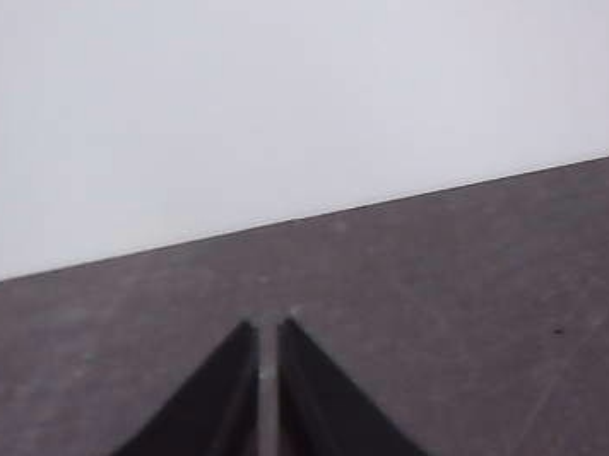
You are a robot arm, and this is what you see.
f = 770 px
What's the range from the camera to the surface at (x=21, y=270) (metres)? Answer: 0.785
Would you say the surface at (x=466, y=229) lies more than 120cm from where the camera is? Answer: no
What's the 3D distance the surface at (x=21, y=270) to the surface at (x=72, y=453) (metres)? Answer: 0.346
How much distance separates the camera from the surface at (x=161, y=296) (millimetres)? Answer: 667
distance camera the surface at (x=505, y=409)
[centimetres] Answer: 42.1
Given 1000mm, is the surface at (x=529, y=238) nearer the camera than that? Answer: yes
